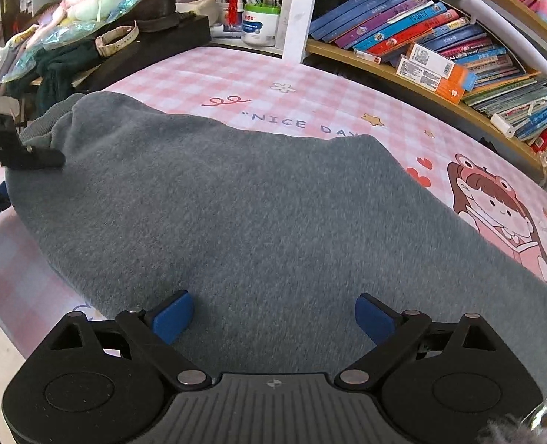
- range offset the grey sweatshirt @ (244, 214) behind the point at (115, 423): 5.6 in
- range offset the point at (460, 193) behind the point at (242, 259): 5.0 in
- range offset the bookshelf @ (448, 59) behind the point at (412, 293): 8.6 in
- range offset the point at (357, 33) behind the point at (459, 426): 16.9 in
- distance from camera to the point at (403, 329): 2.9 in
- the grey sweatshirt @ (244, 214) to the bookshelf @ (448, 59) straight line: 20.3 in
- distance between the point at (460, 193) and the point at (459, 426): 13.0 in
